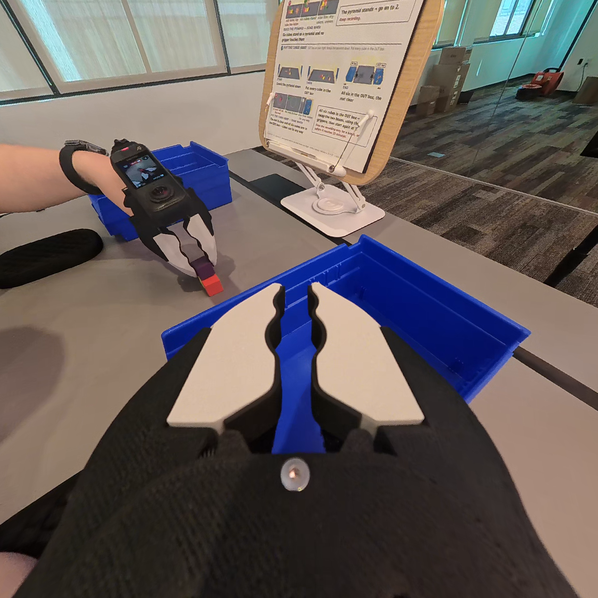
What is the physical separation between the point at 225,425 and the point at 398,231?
1.800 feet

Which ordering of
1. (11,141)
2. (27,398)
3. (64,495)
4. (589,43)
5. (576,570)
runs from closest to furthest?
(576,570) < (64,495) < (27,398) < (11,141) < (589,43)

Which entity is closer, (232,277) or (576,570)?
(576,570)

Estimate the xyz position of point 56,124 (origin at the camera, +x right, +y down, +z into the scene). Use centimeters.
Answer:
(-199.7, -144.2, 206.9)

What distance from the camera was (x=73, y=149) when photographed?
0.331 metres

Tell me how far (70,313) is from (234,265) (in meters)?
0.275

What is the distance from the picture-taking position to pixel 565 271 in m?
0.674

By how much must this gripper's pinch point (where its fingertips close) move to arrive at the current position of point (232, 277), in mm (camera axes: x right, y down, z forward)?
(-118, -32, 308)

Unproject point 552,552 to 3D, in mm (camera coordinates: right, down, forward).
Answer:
(207, 207, 205)

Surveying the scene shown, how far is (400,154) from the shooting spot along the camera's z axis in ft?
9.574

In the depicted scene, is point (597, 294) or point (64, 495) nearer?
point (64, 495)

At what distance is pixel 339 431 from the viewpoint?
72 mm

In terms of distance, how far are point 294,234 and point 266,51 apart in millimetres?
3414

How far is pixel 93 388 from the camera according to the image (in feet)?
1.051

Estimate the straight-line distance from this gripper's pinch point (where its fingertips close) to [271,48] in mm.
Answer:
584

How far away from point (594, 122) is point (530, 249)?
3793mm

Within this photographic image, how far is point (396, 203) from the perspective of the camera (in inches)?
83.05

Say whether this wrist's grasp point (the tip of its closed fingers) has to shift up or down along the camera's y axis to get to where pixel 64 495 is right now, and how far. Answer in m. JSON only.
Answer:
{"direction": "down", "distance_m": 0.189}

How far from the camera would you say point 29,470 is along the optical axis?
0.261m

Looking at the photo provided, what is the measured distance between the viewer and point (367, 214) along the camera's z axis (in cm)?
57.4

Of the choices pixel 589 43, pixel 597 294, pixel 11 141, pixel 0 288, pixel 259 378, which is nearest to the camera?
pixel 259 378

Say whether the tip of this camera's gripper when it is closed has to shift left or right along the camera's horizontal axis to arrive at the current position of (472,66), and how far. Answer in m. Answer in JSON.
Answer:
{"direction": "right", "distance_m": 3.097}

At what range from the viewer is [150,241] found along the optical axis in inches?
13.28

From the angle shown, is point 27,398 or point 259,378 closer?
point 259,378

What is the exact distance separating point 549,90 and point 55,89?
7384mm

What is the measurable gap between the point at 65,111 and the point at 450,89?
16.923 feet

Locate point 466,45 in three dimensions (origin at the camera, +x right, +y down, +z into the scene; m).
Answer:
(2.950, -4.476, 4.421)
